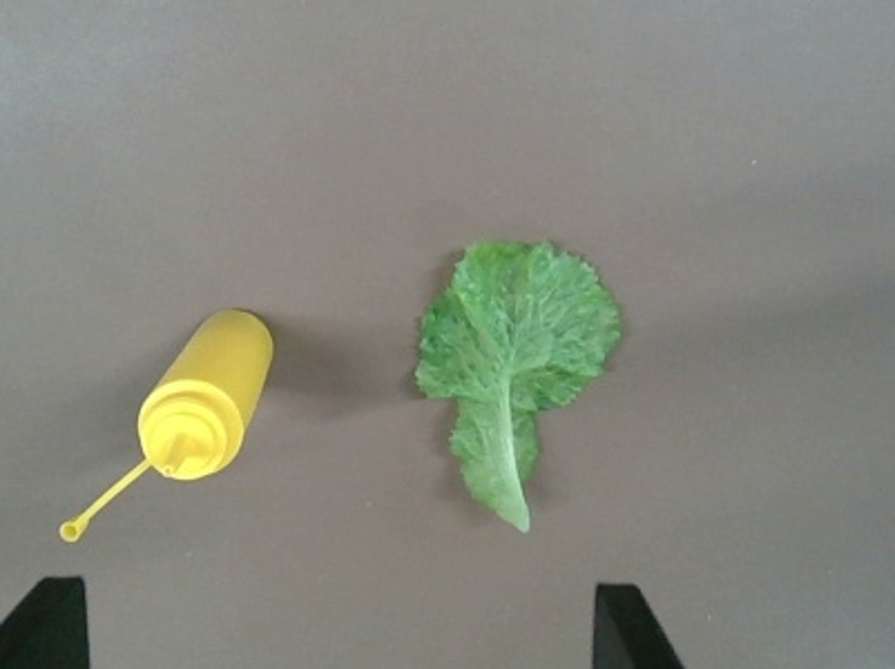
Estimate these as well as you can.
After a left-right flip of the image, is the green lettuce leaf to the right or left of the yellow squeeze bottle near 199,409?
Left

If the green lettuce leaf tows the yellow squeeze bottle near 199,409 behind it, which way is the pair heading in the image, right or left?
Right

